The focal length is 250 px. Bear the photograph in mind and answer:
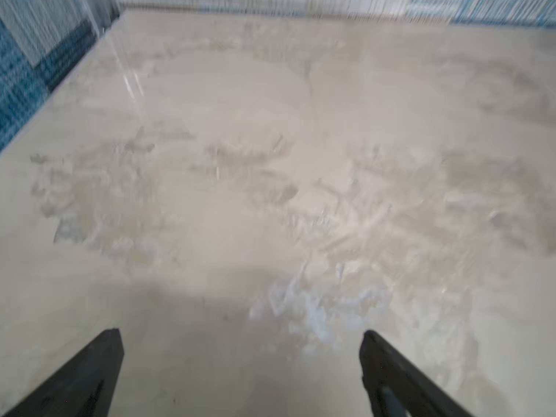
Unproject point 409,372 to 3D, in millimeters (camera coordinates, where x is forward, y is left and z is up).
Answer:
(78, -37, -44)

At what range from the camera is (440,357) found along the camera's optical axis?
14.2cm

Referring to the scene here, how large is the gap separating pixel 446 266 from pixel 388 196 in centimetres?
5.2

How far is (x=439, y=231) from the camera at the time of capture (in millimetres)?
182

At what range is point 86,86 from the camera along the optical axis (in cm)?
22.6

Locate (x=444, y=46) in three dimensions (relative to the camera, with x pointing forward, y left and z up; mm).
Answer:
(316, -188, 175)

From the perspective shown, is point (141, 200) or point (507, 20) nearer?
point (141, 200)

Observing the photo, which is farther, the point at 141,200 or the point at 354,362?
the point at 141,200

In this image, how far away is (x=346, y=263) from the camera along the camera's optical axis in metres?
0.161

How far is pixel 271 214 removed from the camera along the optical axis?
0.173 meters

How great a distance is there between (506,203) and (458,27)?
26.1 centimetres

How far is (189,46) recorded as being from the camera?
11.06 inches

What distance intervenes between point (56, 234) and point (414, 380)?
0.200 m

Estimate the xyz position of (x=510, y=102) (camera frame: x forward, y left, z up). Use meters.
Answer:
(0.266, -0.212, 0.093)

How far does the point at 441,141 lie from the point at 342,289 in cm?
15.6

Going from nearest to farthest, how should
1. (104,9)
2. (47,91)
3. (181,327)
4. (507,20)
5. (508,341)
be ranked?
(181,327)
(508,341)
(47,91)
(104,9)
(507,20)

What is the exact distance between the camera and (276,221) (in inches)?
6.71

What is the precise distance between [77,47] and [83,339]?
0.403m

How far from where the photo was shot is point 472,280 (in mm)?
166

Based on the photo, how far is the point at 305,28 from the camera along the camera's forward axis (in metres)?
0.320

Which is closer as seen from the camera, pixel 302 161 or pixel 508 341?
pixel 508 341

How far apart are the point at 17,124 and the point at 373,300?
0.397 m

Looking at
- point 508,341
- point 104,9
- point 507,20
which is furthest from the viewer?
point 507,20
